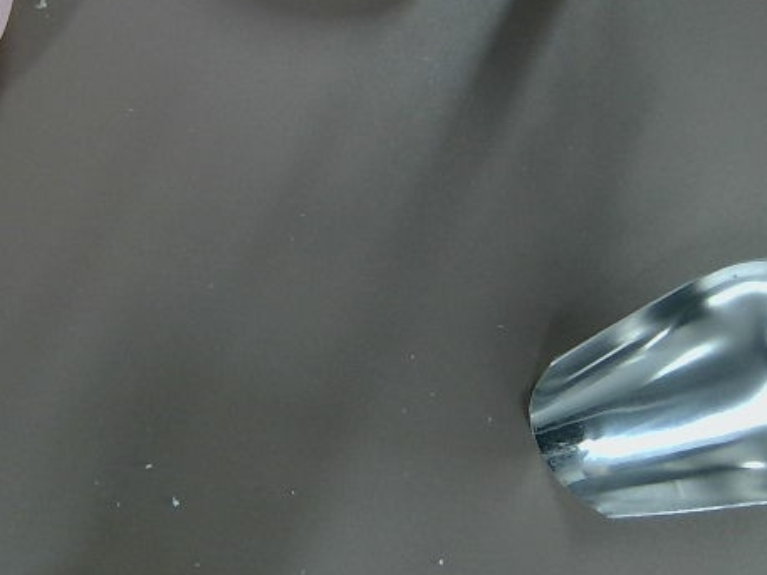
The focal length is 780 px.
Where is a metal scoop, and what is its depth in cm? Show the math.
Pixel: (707, 396)
Edge pixels: (686, 286), (708, 509)
Size in the image = sqrt((708 - 686)^2 + (509 - 286)^2) = 224 px
True size: about 9.4 cm
Depth = focal length * true size / size in the image = 780 * 9.4 / 224 = 32.7 cm
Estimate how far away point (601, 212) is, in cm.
37.7
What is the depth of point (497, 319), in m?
0.363
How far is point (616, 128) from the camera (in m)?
0.387
